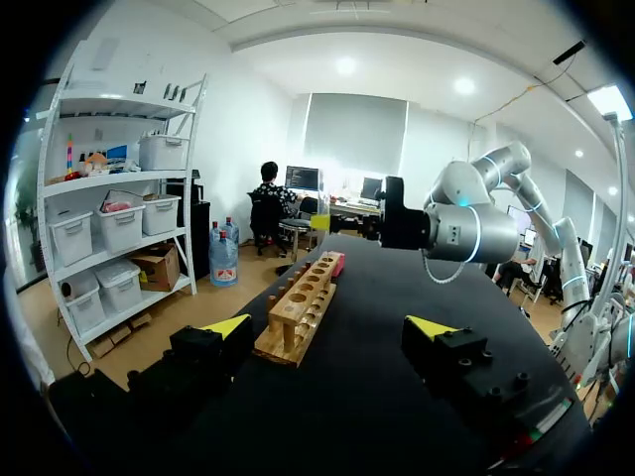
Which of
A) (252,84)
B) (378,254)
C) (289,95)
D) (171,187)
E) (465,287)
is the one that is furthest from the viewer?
(289,95)

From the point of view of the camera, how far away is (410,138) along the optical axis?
2.507 metres

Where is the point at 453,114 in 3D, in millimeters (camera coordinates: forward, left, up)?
(2204, -1839, 1856)

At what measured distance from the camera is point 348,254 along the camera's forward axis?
28.73 inches

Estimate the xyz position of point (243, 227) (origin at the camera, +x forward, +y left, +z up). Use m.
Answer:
(2.745, 1.164, 0.203)

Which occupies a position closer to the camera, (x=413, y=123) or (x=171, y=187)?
(x=171, y=187)

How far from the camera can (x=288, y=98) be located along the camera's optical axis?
2701 millimetres

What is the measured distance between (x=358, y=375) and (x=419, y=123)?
10.199 ft

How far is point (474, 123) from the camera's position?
6.929 feet

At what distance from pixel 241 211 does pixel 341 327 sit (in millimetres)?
2634

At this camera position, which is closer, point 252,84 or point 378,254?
point 378,254

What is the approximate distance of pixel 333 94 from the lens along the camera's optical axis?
2.601m

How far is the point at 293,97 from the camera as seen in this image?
110.60 inches

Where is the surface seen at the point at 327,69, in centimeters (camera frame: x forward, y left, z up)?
(189.5, -0.7, 208.4)

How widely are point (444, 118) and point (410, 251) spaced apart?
2.624 meters

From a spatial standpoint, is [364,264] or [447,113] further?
[447,113]

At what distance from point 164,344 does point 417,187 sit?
10.539ft

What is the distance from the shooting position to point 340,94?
257.1 cm

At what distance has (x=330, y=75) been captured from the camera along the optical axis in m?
2.038

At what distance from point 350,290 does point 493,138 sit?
3235 mm

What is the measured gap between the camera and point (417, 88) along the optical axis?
1.904 metres

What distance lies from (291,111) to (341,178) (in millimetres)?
1458

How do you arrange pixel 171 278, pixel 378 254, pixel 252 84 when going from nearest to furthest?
pixel 378 254
pixel 171 278
pixel 252 84
